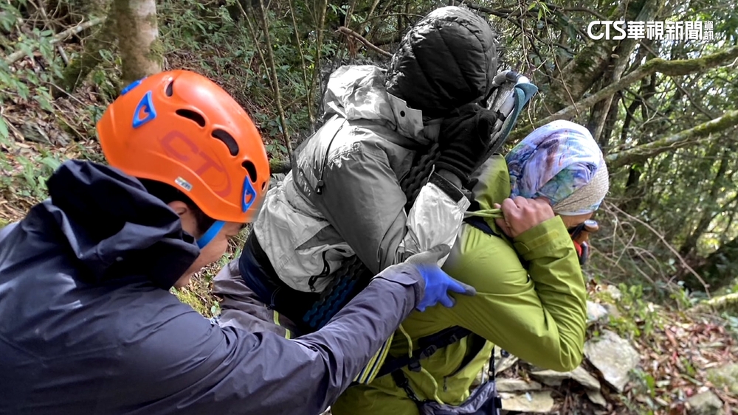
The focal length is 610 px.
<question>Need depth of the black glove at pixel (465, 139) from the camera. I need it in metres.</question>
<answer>Estimated at 1.193 metres.</answer>
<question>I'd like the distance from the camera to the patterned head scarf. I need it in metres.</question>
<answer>Roughly 1.290 metres.</answer>
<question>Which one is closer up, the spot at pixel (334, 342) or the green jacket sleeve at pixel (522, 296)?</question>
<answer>It's the spot at pixel (334, 342).</answer>
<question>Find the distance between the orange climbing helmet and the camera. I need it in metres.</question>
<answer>That's 0.952 metres.</answer>
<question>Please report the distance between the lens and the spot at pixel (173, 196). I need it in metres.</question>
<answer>Depth: 0.956 metres.</answer>
